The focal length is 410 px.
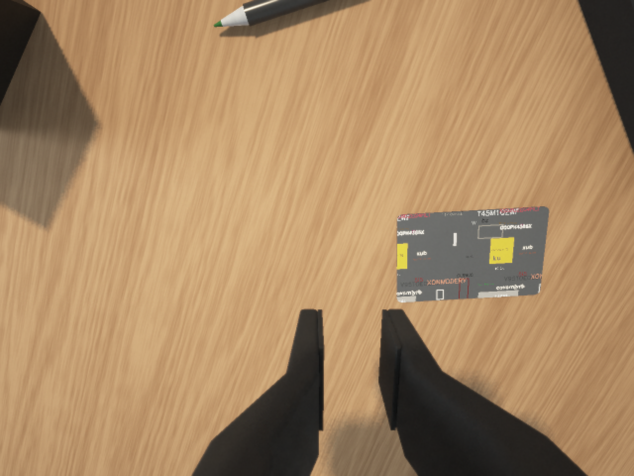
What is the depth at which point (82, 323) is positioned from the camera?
24.3 centimetres

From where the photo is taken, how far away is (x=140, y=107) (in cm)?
20.9

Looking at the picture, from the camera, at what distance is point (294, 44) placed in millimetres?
202

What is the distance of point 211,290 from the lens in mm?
239

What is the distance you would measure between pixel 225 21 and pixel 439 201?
0.14 metres

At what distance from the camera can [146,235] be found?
22.9 centimetres

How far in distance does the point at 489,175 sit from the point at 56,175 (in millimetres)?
235

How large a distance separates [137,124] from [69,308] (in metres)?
0.12

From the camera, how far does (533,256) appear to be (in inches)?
9.30

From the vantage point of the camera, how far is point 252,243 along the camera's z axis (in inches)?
9.11

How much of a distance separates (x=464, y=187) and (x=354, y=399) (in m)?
0.15

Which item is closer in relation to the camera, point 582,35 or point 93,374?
point 582,35

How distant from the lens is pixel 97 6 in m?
0.20

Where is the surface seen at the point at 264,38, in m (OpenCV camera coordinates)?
(-0.026, -0.099, 0.201)

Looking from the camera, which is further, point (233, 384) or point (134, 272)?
point (233, 384)

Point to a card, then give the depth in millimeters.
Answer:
[471, 254], 235 millimeters

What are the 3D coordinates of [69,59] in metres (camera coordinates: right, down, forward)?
(-0.123, -0.089, 0.202)

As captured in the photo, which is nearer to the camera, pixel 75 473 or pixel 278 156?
pixel 278 156
